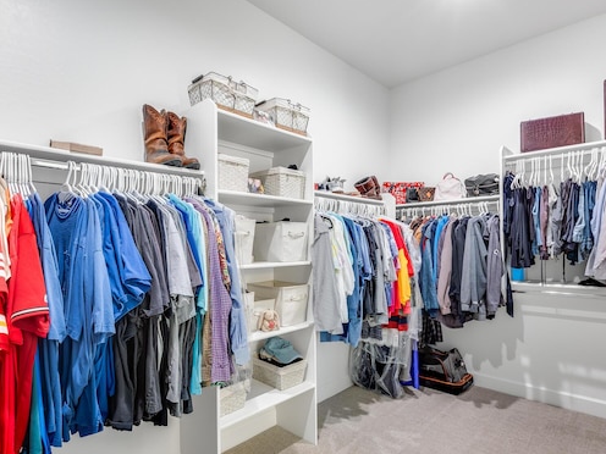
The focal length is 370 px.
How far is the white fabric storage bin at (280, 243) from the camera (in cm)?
228.7
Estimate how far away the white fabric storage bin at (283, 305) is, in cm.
231.8
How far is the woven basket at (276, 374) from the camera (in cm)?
235.9
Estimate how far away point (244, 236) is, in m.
2.059
